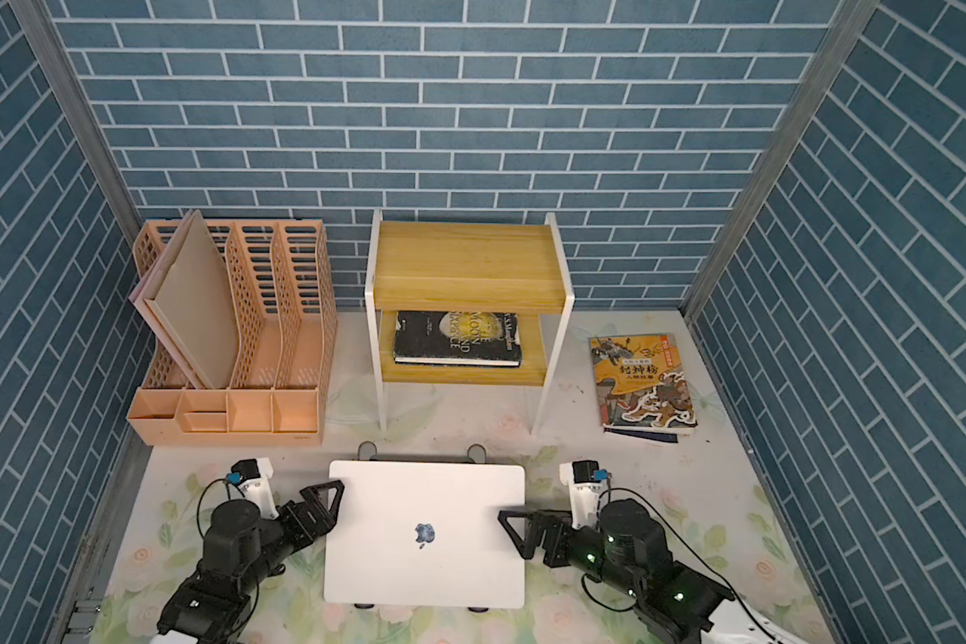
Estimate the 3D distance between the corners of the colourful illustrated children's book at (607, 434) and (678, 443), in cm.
13.2
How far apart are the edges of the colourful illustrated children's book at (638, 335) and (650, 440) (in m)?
0.24
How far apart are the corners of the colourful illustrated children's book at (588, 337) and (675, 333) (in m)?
0.17
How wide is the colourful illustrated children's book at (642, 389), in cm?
18.3
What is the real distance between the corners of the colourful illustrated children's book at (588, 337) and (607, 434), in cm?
23.3
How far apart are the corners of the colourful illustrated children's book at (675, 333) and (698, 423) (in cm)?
21.2
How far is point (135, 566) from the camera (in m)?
0.88
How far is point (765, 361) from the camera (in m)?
1.02
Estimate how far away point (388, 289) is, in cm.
80.4
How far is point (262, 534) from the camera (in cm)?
66.1
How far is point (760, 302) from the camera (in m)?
1.03
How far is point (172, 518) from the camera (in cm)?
91.9
